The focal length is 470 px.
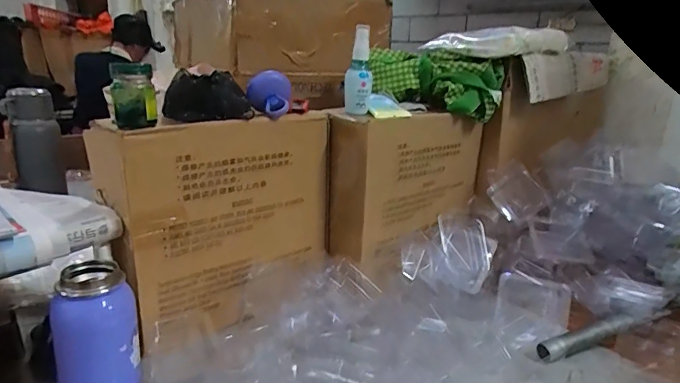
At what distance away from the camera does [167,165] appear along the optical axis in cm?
52.2

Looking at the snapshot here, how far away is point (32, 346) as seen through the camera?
0.565 meters

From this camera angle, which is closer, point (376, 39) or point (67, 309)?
point (67, 309)

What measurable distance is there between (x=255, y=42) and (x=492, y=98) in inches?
16.03

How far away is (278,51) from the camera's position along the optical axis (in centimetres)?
84.0

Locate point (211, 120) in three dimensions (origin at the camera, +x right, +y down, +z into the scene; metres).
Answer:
(-0.152, -0.084, 0.556)

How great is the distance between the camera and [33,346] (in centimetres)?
56.4

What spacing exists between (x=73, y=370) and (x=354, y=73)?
0.490 meters

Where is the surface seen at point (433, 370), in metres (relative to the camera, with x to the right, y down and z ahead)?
(0.107, 0.206, 0.542)

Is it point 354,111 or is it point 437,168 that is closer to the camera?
point 354,111

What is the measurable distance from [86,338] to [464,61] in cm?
63.3

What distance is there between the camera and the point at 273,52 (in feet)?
2.743

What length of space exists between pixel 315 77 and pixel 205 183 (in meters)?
0.394

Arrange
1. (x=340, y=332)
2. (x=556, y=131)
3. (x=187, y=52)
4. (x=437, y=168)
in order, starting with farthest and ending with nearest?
(x=187, y=52), (x=556, y=131), (x=437, y=168), (x=340, y=332)

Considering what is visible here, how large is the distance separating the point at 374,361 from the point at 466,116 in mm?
411

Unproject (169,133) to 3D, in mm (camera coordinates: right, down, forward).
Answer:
(-189, -64, 521)

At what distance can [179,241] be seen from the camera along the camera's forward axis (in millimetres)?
561

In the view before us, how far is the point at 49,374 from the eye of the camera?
53.4 centimetres

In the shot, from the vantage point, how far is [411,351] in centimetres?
56.2

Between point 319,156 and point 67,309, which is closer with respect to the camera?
point 67,309

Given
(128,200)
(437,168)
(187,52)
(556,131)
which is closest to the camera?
(128,200)

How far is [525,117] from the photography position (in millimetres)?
823

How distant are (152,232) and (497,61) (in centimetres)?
57.1
